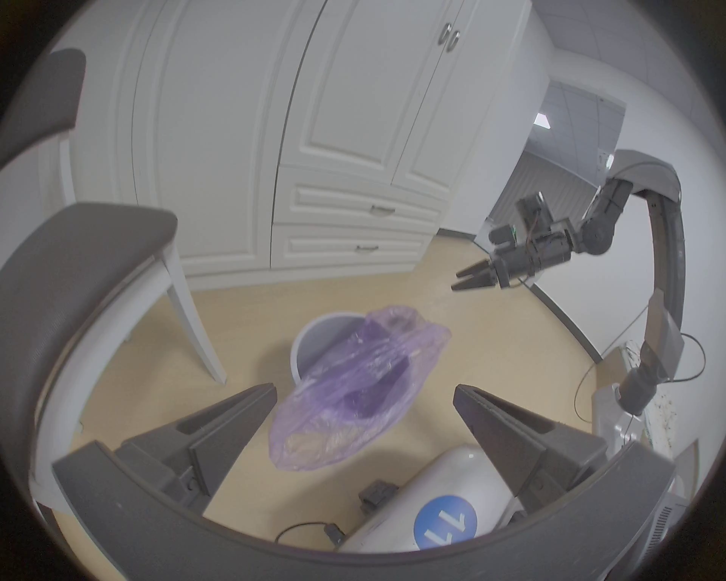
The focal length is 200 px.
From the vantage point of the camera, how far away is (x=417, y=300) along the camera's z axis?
0.94 metres

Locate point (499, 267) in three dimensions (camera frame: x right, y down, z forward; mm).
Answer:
(208, -36, 260)

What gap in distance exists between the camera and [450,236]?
2.03 meters

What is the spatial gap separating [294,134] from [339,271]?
0.56 meters

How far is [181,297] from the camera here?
8.93 inches

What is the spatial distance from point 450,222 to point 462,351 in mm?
1536

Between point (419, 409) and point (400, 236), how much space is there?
70.2cm

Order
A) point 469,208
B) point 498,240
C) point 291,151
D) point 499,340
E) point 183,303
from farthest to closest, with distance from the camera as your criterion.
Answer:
1. point 469,208
2. point 499,340
3. point 291,151
4. point 498,240
5. point 183,303

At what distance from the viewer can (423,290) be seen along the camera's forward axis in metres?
1.03

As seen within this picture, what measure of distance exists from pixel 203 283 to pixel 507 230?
86.9 centimetres

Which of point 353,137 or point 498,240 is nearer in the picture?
point 498,240

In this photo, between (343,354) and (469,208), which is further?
(469,208)

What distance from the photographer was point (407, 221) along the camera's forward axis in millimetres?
823

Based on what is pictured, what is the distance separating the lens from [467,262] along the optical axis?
1.61 meters

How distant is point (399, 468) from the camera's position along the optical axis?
383 mm

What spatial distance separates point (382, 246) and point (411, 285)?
0.951 feet

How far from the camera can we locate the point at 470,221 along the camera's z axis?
201.1 centimetres

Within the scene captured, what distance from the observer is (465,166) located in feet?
2.43

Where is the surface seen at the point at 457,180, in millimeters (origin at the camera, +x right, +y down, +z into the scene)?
(439, -514, 784)

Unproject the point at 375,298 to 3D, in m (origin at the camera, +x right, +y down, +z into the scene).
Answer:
(0.054, 0.033, 0.856)

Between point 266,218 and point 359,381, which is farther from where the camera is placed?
point 266,218

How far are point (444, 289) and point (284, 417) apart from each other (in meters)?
1.09

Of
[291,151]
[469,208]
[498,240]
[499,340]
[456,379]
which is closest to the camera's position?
[498,240]
